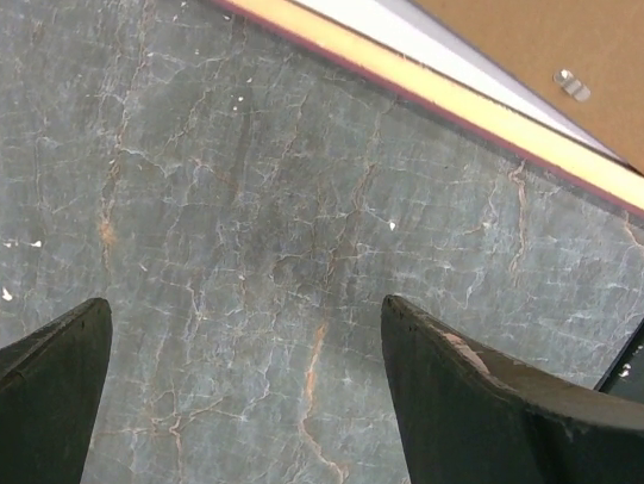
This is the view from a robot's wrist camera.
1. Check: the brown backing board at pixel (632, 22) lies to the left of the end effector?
nope
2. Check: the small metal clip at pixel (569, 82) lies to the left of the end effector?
nope
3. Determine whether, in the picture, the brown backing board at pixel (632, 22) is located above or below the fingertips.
above
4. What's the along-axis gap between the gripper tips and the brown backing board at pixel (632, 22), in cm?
around 19.7 centimetres
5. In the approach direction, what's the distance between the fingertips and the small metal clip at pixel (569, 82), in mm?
around 182 millimetres
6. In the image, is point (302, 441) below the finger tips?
yep
